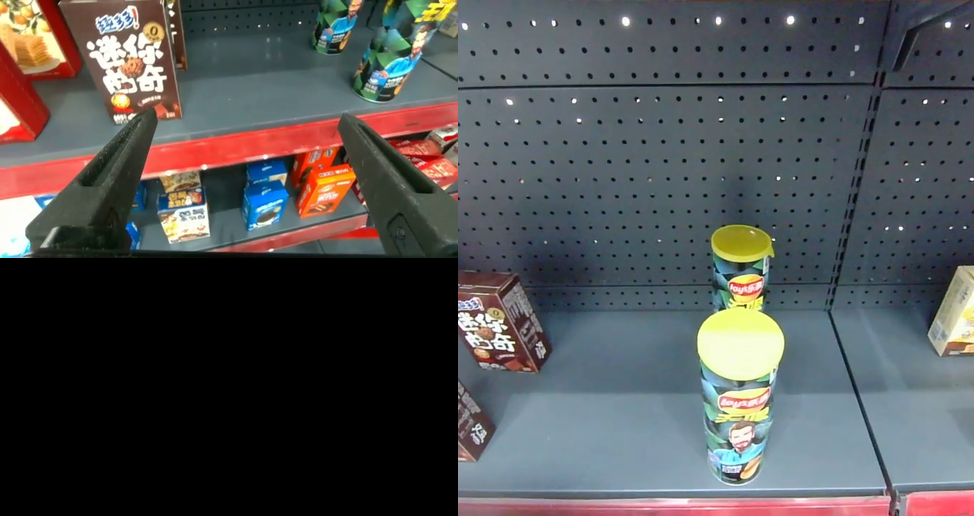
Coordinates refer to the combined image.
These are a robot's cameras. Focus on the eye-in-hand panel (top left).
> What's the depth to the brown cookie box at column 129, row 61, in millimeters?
256 mm
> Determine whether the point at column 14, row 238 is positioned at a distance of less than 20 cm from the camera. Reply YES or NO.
NO
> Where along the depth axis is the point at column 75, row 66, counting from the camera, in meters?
0.396 m
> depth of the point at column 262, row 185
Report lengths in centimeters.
59.8 cm
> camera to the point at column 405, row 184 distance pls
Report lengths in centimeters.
7.9 cm
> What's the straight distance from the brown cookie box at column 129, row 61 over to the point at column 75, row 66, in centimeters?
21.1 cm
